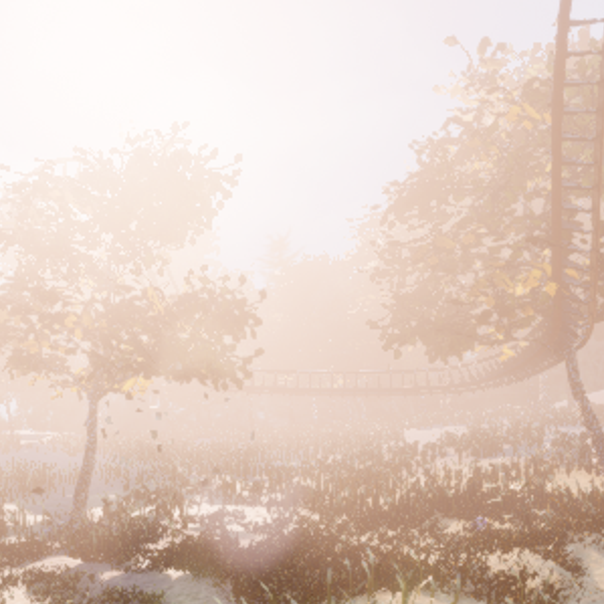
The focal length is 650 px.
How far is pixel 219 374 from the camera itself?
27190 mm

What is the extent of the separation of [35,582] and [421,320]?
2456cm

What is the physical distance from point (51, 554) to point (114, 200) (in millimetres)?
12549

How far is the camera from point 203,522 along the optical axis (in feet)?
82.2

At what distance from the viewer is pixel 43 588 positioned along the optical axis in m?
15.8

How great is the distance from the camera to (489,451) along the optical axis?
40220 millimetres

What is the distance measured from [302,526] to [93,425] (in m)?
9.27

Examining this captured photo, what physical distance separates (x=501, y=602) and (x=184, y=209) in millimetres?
18704

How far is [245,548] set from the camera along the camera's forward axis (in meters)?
20.6

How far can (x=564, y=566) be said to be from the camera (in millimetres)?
16773

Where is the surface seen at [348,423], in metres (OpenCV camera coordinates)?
(4.61, 13.31, 68.92)

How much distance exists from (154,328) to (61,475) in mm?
15348

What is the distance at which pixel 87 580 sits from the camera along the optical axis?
17207 mm

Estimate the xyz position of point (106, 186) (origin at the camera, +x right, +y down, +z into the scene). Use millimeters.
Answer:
(-7817, -4314, 25734)

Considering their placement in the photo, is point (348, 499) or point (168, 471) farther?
point (168, 471)

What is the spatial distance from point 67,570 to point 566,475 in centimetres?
2460

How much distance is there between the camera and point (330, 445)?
1911 inches

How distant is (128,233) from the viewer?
80.6 ft

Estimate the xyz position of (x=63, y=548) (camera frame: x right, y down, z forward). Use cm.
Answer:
(-859, 883, 2115)
